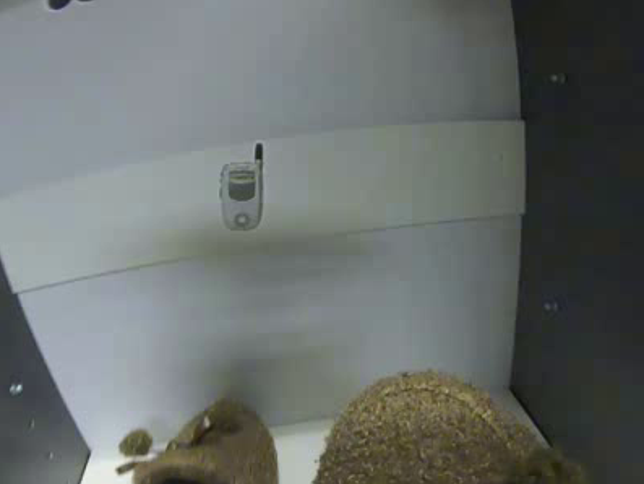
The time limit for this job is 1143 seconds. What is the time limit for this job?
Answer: The time limit is 1143 seconds.
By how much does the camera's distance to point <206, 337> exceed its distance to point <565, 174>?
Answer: roughly 7.9 cm
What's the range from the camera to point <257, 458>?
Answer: roughly 27.8 cm
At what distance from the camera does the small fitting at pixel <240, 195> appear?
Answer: roughly 32.8 cm
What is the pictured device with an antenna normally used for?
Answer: It is normally used for making phone calls.
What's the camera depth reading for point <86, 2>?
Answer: roughly 28.0 cm
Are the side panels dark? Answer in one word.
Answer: Yes
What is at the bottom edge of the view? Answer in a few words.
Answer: Brown, rough-textured rounded shapes
